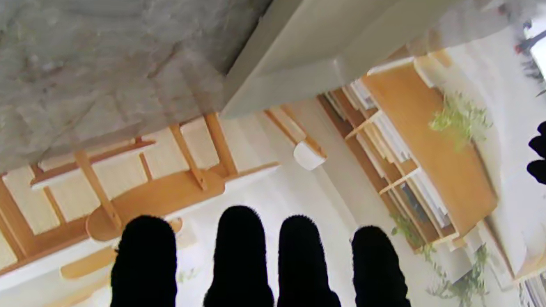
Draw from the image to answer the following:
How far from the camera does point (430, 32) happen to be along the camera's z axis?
2.136 feet

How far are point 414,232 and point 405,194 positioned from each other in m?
0.066

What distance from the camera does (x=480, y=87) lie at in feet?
2.647

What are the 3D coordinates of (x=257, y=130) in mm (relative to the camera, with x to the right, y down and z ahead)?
(-21, -35, 618)

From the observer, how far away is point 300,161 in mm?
608

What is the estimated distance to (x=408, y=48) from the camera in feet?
2.314

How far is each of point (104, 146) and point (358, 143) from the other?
0.382 m

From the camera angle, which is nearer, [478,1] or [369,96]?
[478,1]

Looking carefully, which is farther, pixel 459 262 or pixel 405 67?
pixel 405 67

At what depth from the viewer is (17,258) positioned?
1.557 feet

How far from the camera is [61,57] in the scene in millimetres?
307

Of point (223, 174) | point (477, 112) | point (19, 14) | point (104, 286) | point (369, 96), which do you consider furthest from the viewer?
point (477, 112)

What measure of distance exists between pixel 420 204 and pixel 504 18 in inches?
19.79

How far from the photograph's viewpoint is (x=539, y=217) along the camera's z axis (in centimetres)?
74.6

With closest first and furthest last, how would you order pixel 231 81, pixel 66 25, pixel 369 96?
pixel 66 25 → pixel 231 81 → pixel 369 96

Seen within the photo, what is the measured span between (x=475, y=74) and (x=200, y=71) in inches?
26.33

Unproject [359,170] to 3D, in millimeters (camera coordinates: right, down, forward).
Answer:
(147, 29, 623)

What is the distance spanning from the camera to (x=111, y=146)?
0.556 m

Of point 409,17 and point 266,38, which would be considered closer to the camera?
point 266,38

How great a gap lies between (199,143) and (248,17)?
0.271 metres

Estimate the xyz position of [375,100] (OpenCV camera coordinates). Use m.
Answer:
(0.195, -0.100, 0.707)

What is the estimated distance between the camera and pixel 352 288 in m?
0.525

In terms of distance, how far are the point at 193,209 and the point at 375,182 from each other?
0.290m
